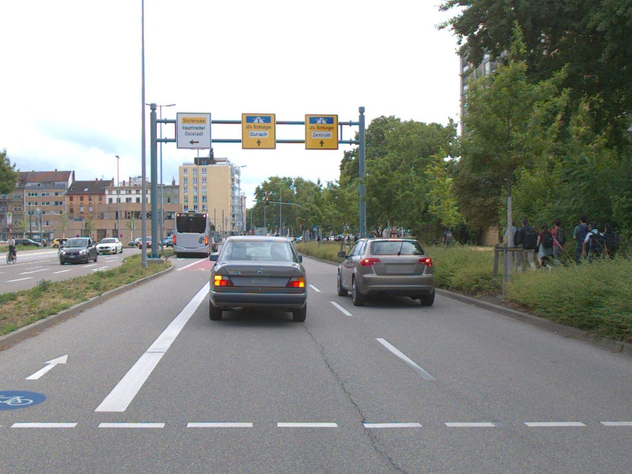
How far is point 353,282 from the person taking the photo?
1633 cm

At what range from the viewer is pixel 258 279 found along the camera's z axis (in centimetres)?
1116

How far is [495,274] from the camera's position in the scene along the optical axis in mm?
16676

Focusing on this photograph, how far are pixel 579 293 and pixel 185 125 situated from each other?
27.6 m

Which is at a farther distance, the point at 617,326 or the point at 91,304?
the point at 91,304

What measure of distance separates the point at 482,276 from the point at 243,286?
317 inches

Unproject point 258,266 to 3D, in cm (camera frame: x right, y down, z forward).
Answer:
(-90, 44, 1115)

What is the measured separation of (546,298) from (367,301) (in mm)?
4172

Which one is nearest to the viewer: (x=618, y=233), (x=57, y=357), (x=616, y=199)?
(x=57, y=357)

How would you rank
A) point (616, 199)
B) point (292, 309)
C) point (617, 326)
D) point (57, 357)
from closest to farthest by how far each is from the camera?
point (57, 357) < point (617, 326) < point (292, 309) < point (616, 199)

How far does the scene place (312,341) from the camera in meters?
10.2

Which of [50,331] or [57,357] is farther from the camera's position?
[50,331]

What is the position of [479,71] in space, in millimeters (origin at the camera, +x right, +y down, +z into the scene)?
(3752, -3635, 16563)

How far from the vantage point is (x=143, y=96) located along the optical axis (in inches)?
1194

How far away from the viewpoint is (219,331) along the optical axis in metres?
10.9

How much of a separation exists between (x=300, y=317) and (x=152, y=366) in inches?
170

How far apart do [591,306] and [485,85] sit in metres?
7.19

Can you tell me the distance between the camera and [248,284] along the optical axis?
36.5 ft

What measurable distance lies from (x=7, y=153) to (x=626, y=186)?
6342cm

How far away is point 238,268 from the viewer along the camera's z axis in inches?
439

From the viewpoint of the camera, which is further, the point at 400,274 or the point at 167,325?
the point at 400,274

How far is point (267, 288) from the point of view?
11.2 m

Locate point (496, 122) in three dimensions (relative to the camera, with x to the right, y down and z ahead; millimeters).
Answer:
(3947, -2380, 15791)
